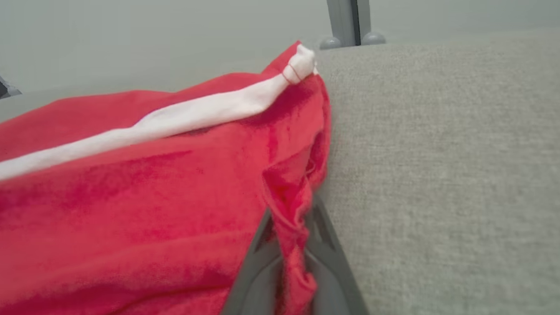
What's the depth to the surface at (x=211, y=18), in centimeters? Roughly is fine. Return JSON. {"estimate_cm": 60}
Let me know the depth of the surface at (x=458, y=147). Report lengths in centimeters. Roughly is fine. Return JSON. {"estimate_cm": 11}
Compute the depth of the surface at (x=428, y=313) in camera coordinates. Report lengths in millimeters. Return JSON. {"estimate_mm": 73}
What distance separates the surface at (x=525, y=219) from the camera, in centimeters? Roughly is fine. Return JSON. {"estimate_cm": 8}
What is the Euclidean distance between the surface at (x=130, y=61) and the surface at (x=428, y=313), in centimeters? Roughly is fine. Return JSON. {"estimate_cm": 82}
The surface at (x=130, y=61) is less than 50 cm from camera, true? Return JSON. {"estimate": false}
